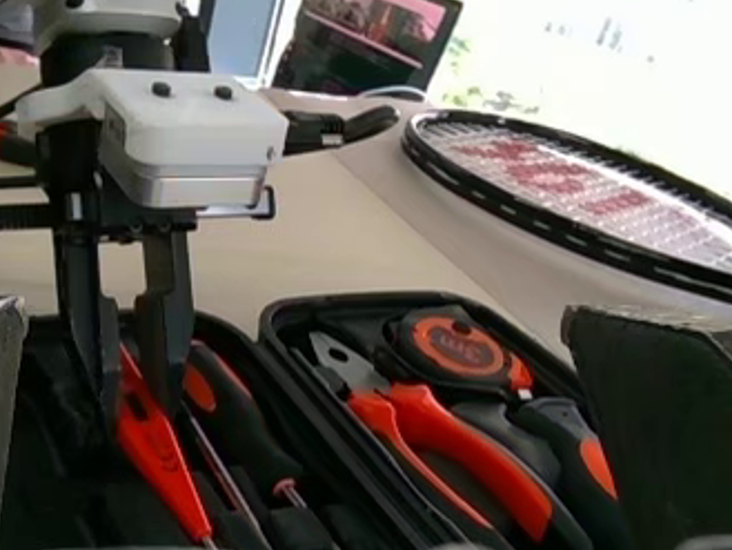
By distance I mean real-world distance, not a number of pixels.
> what is distance between the spot at pixel 610,234 and the spot at pixel 697,248
Roughly is fine.
0.08 meters
> Find the real distance, not the image one, between the spot at pixel 310,352 and the spot at pixel 147,190. Roughly is fine.
0.15 meters
> closest to cam between the spot at pixel 681,205 and the spot at pixel 165,344?
the spot at pixel 165,344
> From where this photo was taken, how far away is the spot at pixel 697,248? Roughly is fine.
0.64 meters
> Need to know the nearer one: the spot at pixel 147,190 or the spot at pixel 454,399.
the spot at pixel 147,190
> What's the front-to-back distance from the spot at pixel 310,352 to the spot at pixel 610,234, relative to the camera? Roughly is fine.
0.23 meters
> Tell me the distance between the spot at pixel 454,399 and the spot at pixel 165,344. Roughly is fine.
0.13 meters
